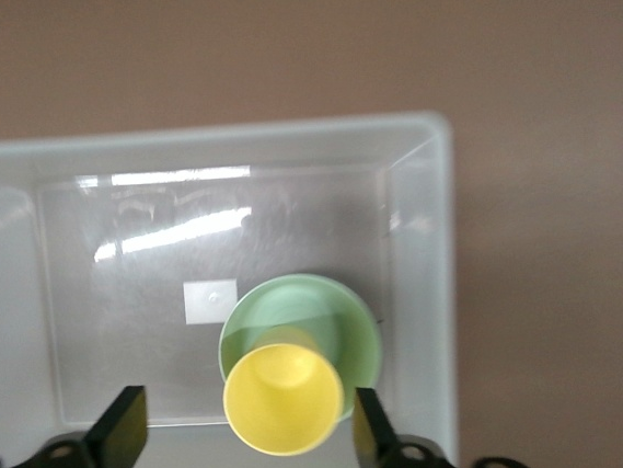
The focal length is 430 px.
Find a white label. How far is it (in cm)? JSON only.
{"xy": [211, 300], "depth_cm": 36.5}
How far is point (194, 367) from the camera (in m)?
0.370
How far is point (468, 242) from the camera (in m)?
0.358
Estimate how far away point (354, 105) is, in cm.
34.9
